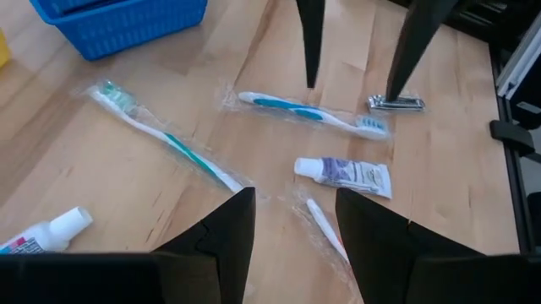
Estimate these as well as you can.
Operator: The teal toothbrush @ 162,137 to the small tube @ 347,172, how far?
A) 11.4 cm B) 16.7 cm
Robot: B
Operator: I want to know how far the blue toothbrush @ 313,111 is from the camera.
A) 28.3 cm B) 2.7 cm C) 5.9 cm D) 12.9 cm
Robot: A
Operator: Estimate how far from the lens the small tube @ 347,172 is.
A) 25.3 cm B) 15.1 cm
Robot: A
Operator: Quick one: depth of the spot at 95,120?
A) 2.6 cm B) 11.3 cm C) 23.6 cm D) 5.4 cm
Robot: C
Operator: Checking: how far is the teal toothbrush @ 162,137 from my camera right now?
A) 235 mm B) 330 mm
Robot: A
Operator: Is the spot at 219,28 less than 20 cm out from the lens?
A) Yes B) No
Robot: B
